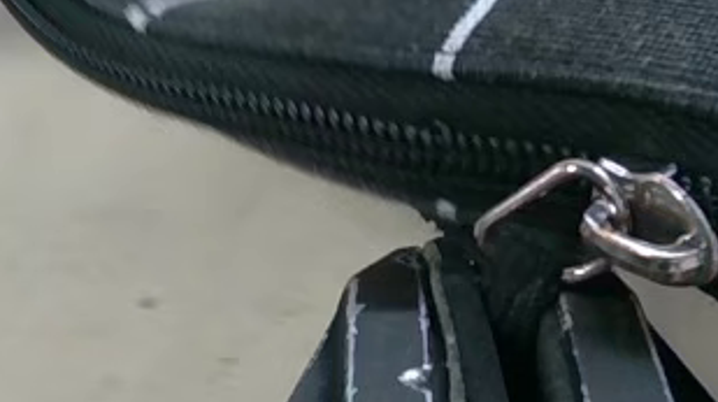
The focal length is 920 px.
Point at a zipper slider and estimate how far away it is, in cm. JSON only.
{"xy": [679, 254], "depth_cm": 7.5}
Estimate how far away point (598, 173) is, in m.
0.078
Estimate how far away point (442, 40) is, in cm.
8.4
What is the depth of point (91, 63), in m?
0.103
